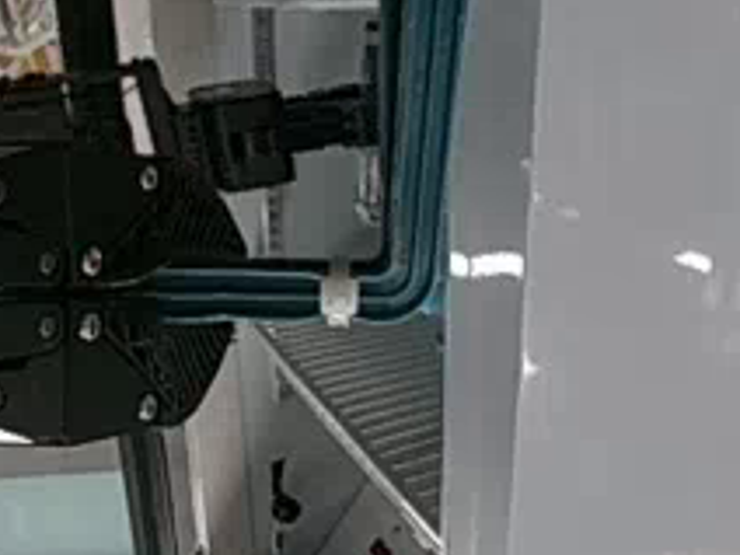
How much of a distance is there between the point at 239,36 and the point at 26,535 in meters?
0.56

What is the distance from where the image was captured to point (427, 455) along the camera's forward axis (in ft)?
1.55

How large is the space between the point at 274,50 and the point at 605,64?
0.52 m

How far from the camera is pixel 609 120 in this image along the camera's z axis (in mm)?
214

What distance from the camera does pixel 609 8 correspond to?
203 millimetres

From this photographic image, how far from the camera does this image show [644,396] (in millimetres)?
255

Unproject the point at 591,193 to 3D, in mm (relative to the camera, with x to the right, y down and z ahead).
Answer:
(66, -25, 219)

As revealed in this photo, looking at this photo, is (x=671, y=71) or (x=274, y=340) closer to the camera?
(x=671, y=71)

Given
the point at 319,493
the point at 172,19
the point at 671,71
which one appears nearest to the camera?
the point at 671,71

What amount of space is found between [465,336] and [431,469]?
247mm

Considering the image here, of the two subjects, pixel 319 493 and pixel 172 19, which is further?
pixel 319 493

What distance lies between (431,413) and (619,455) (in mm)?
271

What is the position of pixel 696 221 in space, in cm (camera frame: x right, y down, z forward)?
(10.9, -1.9, 24.1)

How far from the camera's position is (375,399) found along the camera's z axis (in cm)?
54.3

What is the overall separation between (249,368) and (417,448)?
313 millimetres

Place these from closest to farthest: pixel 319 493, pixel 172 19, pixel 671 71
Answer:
pixel 671 71 < pixel 172 19 < pixel 319 493

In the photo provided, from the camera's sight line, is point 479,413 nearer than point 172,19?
Yes

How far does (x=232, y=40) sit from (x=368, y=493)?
49.2 centimetres

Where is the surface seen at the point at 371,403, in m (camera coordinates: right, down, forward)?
(0.003, 0.089, 0.540)

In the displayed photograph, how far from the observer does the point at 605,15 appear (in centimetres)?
20.3

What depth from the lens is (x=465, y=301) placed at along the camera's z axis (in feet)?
0.75

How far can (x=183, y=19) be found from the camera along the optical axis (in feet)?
2.17

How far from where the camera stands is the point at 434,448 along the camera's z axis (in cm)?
48.0
